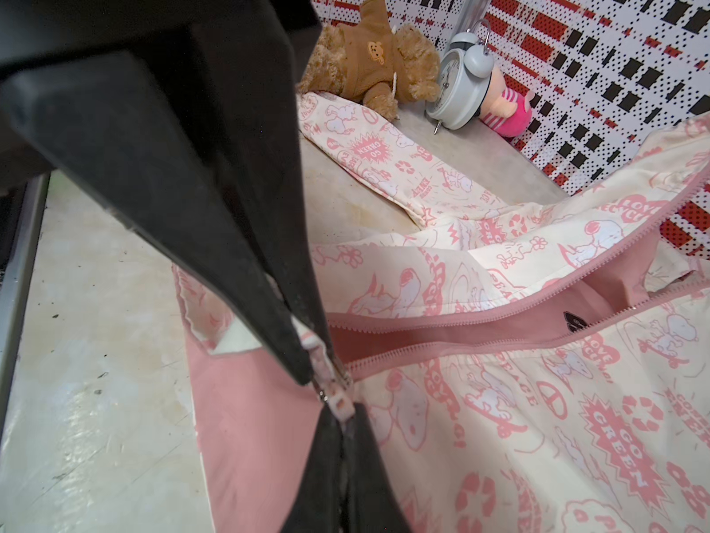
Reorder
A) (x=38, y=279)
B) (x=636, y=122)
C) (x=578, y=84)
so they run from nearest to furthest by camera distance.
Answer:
(x=38, y=279) < (x=636, y=122) < (x=578, y=84)

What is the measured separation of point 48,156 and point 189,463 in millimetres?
191

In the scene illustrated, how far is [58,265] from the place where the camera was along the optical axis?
222 millimetres

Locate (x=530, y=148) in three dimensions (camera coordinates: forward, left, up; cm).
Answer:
(64.7, -36.6, 23.3)

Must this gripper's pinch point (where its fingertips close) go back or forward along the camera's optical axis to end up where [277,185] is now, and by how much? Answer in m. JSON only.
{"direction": "back", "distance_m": 0.027}

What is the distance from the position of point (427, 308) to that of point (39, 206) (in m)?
0.34

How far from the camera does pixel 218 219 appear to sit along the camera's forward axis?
0.06 metres

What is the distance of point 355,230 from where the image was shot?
0.34 meters

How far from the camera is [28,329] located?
7.55 inches

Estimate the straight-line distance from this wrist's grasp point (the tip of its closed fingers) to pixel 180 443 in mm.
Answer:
146

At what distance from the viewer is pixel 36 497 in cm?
15.0

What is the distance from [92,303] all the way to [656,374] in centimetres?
47.0

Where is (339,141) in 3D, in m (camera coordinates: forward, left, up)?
(0.422, 0.023, 0.165)

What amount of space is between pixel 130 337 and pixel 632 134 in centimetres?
73.1

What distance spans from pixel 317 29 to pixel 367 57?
1.612 feet

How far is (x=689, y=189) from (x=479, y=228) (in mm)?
171

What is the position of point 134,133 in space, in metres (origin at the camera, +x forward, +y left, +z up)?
(0.051, 0.039, 0.022)

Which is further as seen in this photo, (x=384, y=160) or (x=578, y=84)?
(x=578, y=84)

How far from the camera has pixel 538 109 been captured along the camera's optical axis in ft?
2.03

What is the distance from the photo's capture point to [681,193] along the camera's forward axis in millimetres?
230

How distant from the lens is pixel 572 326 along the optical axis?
31.8 cm

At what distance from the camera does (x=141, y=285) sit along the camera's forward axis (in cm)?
23.2

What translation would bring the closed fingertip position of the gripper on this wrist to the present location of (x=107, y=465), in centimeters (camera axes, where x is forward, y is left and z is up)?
(7.0, 13.9, -5.8)

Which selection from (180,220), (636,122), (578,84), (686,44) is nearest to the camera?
(180,220)

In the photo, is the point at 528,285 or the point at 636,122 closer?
the point at 528,285

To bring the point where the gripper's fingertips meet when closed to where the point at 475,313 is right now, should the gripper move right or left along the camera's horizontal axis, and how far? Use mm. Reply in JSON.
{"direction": "right", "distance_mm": 98}

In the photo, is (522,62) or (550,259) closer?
(550,259)
